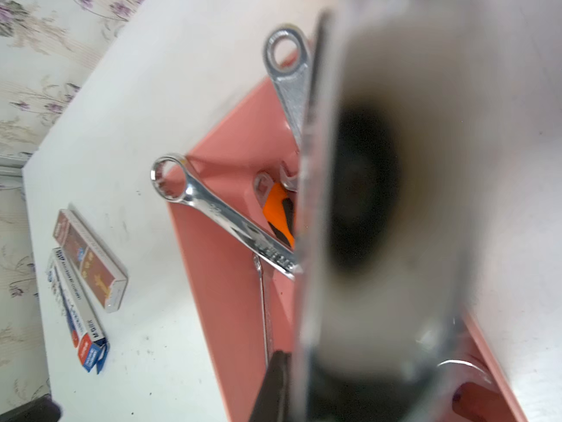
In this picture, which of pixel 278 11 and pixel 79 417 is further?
pixel 79 417

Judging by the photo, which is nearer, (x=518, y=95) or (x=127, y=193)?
(x=518, y=95)

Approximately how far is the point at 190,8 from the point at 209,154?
0.740ft

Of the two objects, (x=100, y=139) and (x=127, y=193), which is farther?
(x=100, y=139)

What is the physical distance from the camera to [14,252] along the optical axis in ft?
1.983

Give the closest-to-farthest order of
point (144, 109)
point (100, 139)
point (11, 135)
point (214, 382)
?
1. point (214, 382)
2. point (144, 109)
3. point (100, 139)
4. point (11, 135)

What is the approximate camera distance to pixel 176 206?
22.2cm

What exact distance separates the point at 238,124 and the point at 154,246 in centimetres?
22.5

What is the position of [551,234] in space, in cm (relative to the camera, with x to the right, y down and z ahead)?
(16.2, 1.3, 17.0)

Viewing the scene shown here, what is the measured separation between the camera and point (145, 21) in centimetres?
39.6

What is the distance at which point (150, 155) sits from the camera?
14.93 inches

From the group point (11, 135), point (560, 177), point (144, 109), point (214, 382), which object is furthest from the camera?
point (11, 135)

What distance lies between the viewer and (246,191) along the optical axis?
278 mm

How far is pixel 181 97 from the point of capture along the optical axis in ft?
1.145

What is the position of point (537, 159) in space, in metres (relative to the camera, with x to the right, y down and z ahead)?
(0.158, -0.030, 0.173)

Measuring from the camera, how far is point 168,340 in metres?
0.348

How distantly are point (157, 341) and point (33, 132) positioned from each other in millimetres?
518

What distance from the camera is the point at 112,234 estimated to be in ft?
1.378

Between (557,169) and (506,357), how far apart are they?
112 mm

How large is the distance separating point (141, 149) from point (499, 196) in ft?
1.291

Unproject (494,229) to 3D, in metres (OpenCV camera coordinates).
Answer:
(0.138, 0.011, 0.184)

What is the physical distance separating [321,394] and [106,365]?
1.481 feet

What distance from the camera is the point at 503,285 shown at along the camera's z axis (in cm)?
18.2
